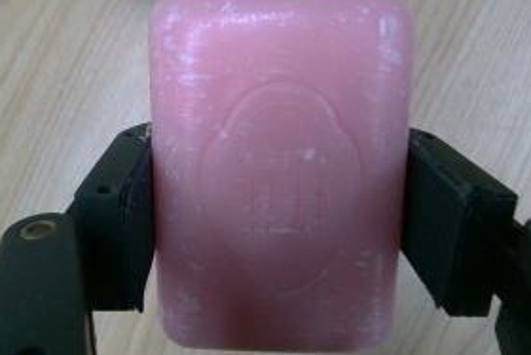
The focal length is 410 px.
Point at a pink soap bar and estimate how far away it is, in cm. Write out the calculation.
Position in the image: (283, 63)
Endpoints: (154, 170), (402, 170)
Apparent span = 402 − 154 = 248 px
Actual span ≈ 4.9 cm
Distance = focal length × actual span ÷ apparent span = 410 × 4.9 ÷ 248 = 8.1 cm
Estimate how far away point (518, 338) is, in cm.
6.6
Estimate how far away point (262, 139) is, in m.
0.077
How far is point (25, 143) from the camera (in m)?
0.170
